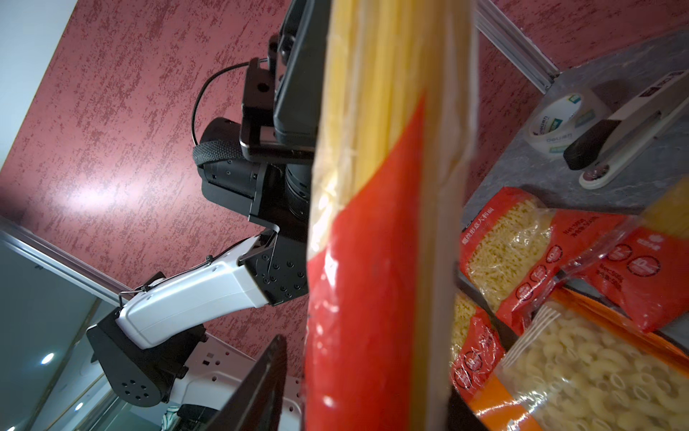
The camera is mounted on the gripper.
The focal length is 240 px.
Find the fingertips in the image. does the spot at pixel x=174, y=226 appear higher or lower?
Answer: higher
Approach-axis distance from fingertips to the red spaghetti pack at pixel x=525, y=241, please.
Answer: 9 inches
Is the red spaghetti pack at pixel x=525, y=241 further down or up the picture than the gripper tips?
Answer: up
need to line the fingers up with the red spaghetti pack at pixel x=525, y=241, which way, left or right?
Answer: right
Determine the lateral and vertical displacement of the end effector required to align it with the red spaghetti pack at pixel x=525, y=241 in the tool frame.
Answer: right by 10 inches, then down by 4 inches
